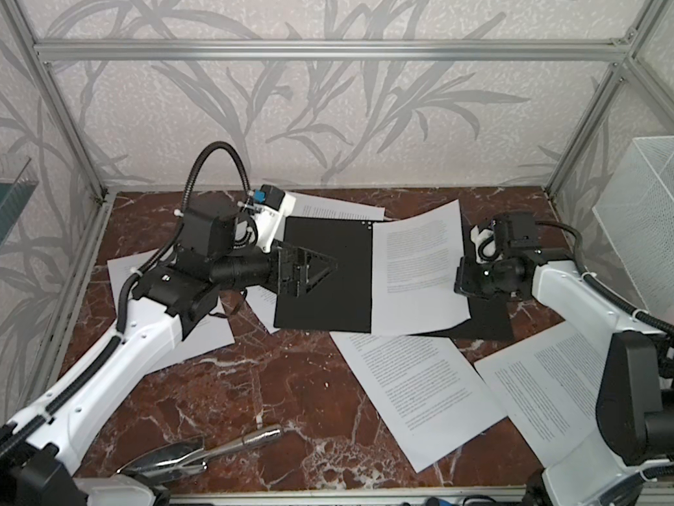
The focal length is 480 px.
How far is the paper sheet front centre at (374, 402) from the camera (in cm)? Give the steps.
True size ≈ 29.4 cm
Edge pixels: (330, 332), (417, 473)
Size in the image = sqrt((417 - 330)^2 + (473 - 332)^2) = 166 px
Depth = focal length * true size / size in the image = 480 * 29.4 / 166 = 85.0 cm
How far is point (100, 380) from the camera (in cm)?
46.2
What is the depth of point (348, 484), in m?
0.800
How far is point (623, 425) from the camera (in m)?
0.482
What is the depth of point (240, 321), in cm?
99.9
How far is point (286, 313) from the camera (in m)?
1.004
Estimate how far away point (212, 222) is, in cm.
57.1
